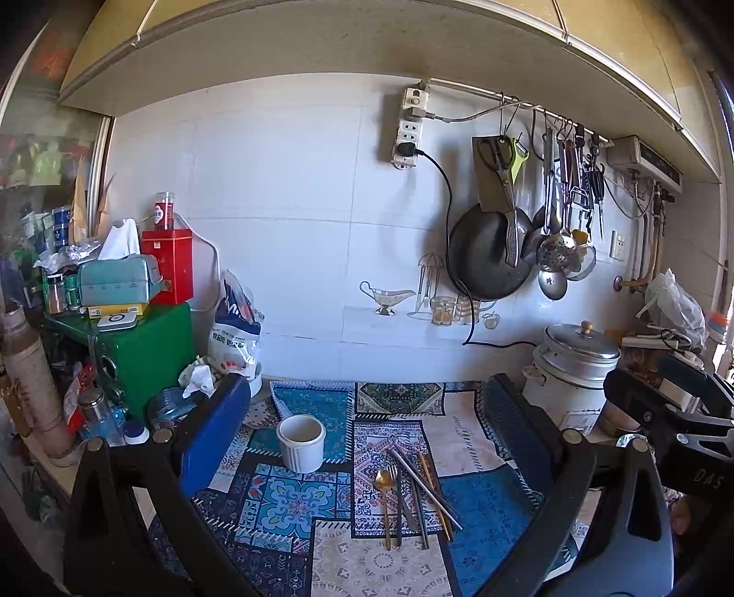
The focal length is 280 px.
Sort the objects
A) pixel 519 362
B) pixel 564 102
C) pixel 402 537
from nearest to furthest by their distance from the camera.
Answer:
pixel 402 537 < pixel 564 102 < pixel 519 362

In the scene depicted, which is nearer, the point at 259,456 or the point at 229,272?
the point at 259,456

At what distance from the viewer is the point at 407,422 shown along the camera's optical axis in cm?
65.5

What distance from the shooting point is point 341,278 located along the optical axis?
661mm

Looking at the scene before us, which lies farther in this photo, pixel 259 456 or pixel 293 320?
pixel 293 320

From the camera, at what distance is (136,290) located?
18.17 inches

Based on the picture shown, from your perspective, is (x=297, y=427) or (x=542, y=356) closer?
(x=297, y=427)

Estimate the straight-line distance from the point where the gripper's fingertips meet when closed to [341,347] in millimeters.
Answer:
587

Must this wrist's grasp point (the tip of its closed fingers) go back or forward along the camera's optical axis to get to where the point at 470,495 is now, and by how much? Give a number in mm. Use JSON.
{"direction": "forward", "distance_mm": 293}

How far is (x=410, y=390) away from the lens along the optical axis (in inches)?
28.27

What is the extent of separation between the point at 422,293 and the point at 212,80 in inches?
31.13

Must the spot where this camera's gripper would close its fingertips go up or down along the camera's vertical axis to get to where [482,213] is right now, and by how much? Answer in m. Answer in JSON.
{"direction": "up", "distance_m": 0.210}

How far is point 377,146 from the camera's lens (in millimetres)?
582

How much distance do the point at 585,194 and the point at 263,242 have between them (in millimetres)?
796

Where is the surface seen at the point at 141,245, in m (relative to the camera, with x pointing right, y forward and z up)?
(-0.593, 0.553, 0.132)

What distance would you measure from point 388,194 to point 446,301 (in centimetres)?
29.2

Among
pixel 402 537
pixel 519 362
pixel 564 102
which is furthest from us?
pixel 519 362

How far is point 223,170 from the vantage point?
0.590 metres

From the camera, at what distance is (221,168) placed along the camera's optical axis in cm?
58.9

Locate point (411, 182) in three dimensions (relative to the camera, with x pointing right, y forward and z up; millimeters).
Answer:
(99, 602, 259)

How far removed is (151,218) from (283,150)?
43.4 centimetres

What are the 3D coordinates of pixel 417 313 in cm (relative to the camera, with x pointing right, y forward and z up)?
(12.1, 68.2, -4.3)

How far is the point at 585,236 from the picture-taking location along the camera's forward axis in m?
0.533

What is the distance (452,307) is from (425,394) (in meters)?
0.246

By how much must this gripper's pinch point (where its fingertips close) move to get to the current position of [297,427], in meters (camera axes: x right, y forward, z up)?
(-0.138, 0.371, -0.226)

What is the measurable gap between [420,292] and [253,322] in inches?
15.42

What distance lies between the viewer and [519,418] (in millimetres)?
81
